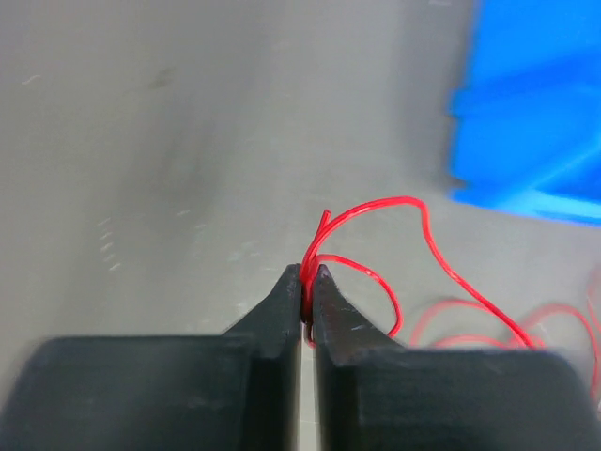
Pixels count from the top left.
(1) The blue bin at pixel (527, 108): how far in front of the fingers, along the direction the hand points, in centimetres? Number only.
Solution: 8.9
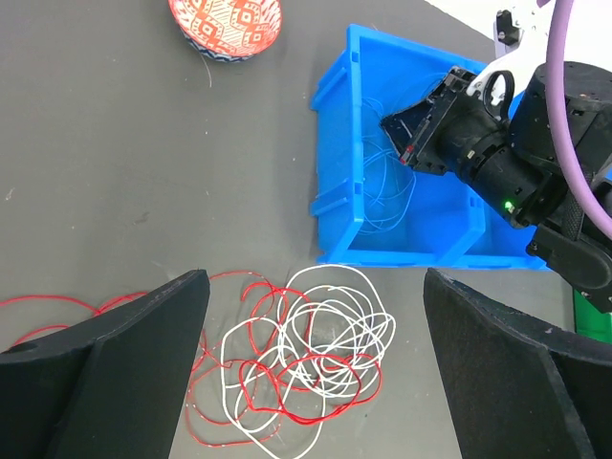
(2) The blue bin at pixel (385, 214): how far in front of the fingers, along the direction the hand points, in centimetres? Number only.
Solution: 25.0
